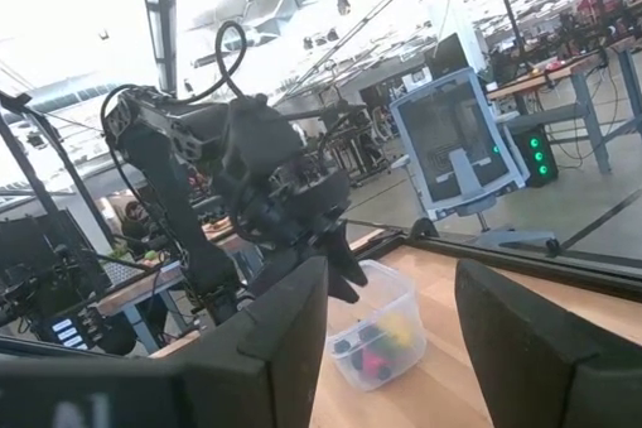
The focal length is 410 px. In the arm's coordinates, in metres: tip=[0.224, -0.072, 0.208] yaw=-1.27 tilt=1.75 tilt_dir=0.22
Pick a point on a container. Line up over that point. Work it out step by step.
Container: pixel (376, 333)
Spot straight below the gripper: below the image
Offset right in the image ≈ -0.058 m
Offset up in the image ≈ 0.295 m
Image right, in the arm's axes = (cos(yaw), sin(yaw)) = (cos(-1.27), sin(-1.27)) = (0.296, -0.955)
Image up, in the arm's axes = (-sin(yaw), cos(yaw)) = (0.955, 0.296)
Move = offset right × image right + offset up × image up = -0.058 × (0.296, -0.955) + 0.295 × (0.955, 0.296) = (0.265, 0.143) m
Target = tip + move = (0.224, -0.072) + (0.265, 0.143) = (0.489, 0.071) m
Distance to move = √(0.265² + 0.143²) = 0.301 m
Already lined up (within 0.02 m)? 0.301 ≥ 0.02, so no
